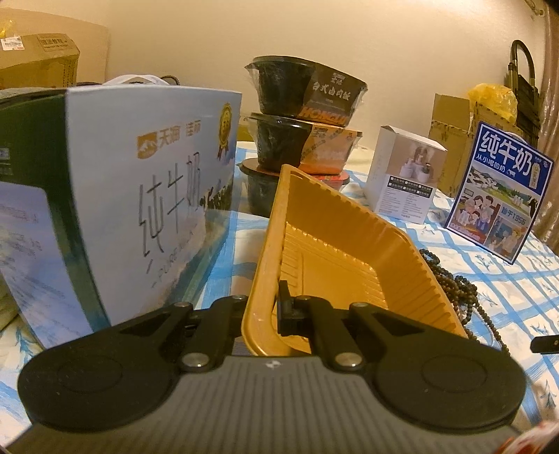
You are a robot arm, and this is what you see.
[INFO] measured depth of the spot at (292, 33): 100.7 cm
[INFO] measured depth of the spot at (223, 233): 34.9 cm
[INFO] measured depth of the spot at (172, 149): 14.1 cm
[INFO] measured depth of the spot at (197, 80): 109.2 cm
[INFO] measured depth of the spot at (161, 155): 13.0 cm
